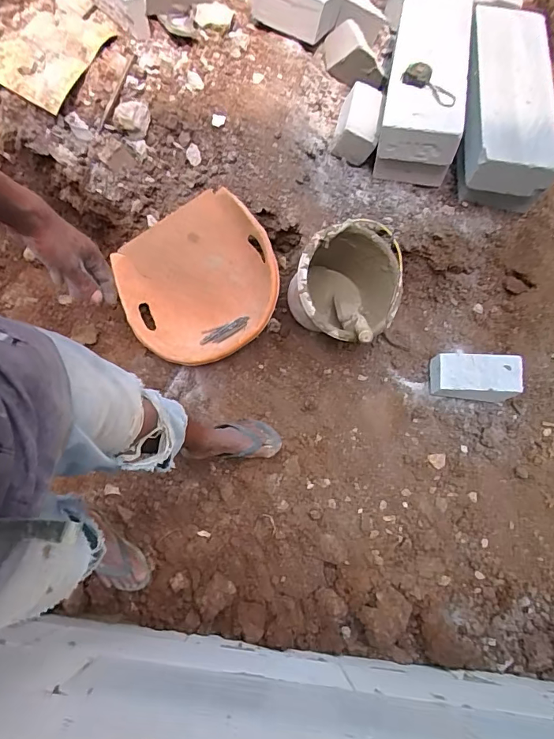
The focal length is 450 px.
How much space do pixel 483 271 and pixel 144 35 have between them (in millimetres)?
1206

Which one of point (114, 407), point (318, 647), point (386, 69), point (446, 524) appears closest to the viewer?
point (114, 407)

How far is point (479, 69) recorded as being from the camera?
1.154 m

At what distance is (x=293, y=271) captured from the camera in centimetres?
135.9

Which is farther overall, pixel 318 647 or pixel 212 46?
pixel 212 46

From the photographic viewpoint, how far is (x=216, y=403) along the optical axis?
1.281 m

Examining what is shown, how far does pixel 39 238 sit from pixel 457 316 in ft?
3.846

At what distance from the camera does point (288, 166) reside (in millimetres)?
1236

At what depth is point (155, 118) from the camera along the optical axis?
1235mm

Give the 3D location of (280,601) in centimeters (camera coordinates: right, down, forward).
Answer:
(0.9, 58.0, 111.7)

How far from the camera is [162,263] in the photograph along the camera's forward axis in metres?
1.289

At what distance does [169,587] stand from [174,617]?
0.068 metres

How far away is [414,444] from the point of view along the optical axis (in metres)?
1.240

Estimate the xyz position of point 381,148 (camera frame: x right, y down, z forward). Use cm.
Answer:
(28.9, -61.2, 123.4)

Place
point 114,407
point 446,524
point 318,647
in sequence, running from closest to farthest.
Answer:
1. point 114,407
2. point 318,647
3. point 446,524

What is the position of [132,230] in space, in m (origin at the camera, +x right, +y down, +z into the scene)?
(-0.415, -0.399, 1.285)

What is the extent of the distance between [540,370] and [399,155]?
75.4cm

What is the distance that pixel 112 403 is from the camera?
630mm

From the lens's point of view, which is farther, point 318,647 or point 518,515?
point 518,515

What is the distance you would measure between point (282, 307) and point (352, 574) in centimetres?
75.8

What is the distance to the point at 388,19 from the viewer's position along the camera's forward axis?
61.72 inches

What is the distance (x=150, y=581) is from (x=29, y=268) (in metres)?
1.006

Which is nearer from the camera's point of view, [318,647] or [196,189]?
[318,647]
